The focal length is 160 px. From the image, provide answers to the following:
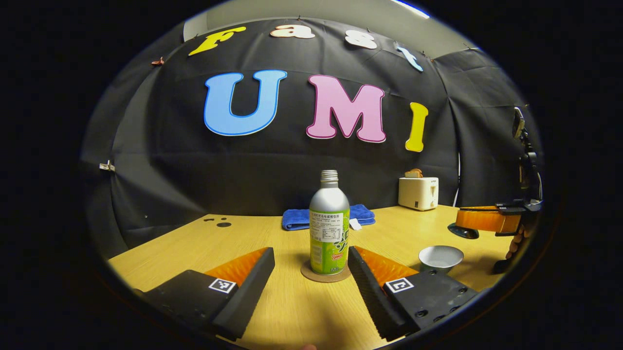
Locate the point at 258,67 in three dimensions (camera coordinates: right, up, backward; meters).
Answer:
(-0.206, 0.499, -0.443)

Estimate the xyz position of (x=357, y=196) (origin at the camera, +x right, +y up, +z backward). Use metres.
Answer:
(0.204, -0.091, -0.650)

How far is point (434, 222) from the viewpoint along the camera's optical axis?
0.398 m

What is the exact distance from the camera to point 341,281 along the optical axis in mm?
193

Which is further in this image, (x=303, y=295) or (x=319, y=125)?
(x=319, y=125)

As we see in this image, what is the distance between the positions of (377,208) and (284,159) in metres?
0.503

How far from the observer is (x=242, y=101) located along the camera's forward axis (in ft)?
1.501

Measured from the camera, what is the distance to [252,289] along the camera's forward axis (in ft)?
0.245

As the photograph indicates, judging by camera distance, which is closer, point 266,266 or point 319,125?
point 266,266

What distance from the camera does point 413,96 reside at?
1.938 ft

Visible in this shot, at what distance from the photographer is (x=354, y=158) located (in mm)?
605

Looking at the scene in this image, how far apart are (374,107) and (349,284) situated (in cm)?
68.8

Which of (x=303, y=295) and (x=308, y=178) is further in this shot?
(x=308, y=178)

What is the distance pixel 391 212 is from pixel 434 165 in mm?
465

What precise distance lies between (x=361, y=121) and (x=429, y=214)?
1.738ft

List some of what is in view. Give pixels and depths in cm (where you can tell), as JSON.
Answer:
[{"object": "white teacup", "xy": [441, 257]}, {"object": "lid", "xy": [463, 230]}, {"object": "round brown coaster", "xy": [325, 279], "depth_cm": 19.8}]

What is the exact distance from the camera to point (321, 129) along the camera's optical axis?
0.541 m

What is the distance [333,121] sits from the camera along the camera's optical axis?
54.7cm
